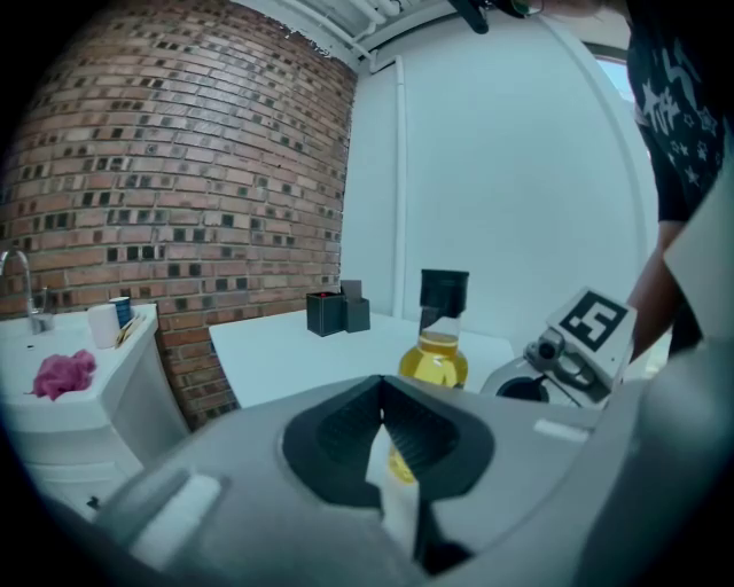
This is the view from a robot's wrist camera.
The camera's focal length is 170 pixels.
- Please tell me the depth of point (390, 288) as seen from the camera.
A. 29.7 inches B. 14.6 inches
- A. 29.7 inches
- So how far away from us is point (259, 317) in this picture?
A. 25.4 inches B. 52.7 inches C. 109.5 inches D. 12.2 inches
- A. 25.4 inches
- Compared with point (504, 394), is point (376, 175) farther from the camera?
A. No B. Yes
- B. Yes
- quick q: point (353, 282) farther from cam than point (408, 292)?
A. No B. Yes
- A. No
